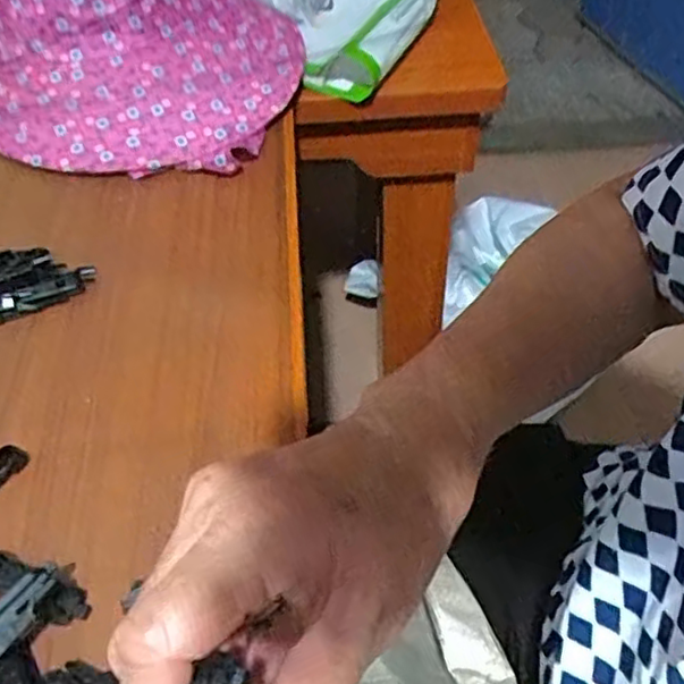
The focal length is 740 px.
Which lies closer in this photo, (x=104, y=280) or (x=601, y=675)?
(x=601, y=675)

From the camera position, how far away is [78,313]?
0.51 m

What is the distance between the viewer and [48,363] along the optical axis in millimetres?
480

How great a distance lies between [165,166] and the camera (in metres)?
0.60

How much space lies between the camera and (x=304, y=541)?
0.651 feet

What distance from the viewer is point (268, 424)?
0.45 m

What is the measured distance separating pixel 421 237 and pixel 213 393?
1.687ft

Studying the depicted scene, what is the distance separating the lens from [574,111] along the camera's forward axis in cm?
196.9

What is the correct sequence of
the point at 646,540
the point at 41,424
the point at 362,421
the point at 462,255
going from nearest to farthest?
the point at 362,421 → the point at 646,540 → the point at 41,424 → the point at 462,255

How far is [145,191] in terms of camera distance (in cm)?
59.1

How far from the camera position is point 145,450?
43.8cm

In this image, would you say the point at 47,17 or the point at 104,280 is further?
the point at 47,17

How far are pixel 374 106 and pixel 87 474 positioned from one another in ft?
1.44

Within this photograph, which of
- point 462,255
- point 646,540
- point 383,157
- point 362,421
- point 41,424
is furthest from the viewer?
point 462,255

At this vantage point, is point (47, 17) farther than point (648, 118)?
No

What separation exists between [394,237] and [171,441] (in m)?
0.52

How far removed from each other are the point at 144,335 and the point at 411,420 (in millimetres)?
299

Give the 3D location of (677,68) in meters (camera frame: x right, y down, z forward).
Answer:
(0.814, -0.663, 1.738)

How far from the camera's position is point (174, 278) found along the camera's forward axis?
53.3cm

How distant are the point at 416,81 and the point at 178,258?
31.4cm

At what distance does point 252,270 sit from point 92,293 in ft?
0.37

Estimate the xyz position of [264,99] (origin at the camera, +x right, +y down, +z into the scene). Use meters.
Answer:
(-0.069, -0.217, 0.648)

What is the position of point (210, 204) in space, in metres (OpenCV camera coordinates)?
(-0.105, -0.110, 0.585)
